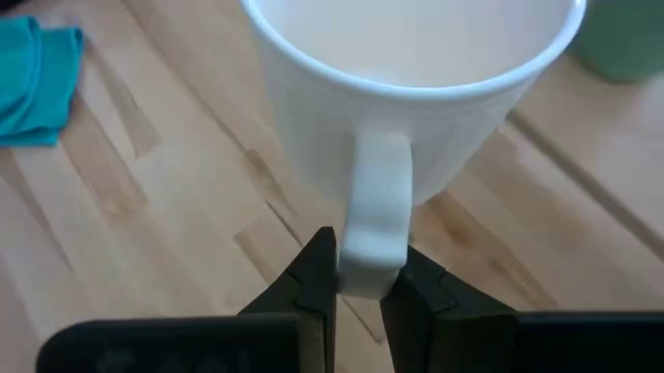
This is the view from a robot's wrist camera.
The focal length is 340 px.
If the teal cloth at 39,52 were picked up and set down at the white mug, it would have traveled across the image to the right.
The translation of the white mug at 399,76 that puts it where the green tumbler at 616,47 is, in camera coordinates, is 0.12m to the right, 0.03m up and 0.04m forward.
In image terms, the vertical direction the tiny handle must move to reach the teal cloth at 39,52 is up.
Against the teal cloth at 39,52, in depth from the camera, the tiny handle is closer.
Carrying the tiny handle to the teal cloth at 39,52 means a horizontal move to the left in the frame.
